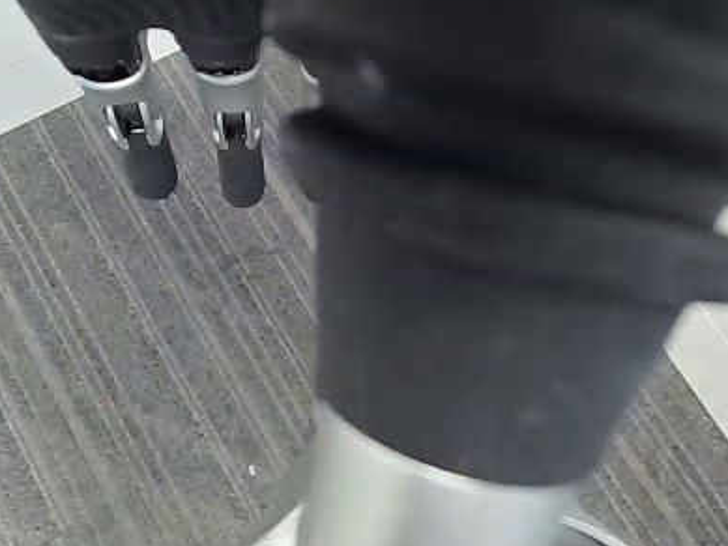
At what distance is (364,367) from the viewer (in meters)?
0.065

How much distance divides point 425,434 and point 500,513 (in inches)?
0.50

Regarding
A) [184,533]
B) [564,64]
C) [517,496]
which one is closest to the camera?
[564,64]

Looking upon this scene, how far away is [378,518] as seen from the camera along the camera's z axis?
0.068 meters

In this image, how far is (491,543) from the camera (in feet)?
0.222

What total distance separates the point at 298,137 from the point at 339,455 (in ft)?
0.123

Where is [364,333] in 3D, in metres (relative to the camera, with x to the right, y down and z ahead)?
(0.000, 0.007, 0.064)

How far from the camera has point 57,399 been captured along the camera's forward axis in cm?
60.4

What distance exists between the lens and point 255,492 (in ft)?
2.001

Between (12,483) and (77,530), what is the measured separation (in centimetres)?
8.4

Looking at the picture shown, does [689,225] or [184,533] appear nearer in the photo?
[689,225]

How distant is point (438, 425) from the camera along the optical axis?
0.064m

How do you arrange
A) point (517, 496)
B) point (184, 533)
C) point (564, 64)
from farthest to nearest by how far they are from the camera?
point (184, 533)
point (517, 496)
point (564, 64)

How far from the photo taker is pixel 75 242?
2.028ft

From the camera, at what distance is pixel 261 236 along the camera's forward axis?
0.629 m

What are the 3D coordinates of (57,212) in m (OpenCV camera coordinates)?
(-0.345, -0.069, 0.619)

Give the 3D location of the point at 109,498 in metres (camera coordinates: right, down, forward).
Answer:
(-0.266, 0.233, 0.601)

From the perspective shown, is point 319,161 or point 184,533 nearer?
point 319,161

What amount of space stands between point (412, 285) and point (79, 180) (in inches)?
25.99

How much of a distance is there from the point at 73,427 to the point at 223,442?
0.522 ft

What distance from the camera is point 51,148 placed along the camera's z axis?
622 mm

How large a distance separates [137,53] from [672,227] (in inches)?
3.65

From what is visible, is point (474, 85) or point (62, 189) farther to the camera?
point (62, 189)
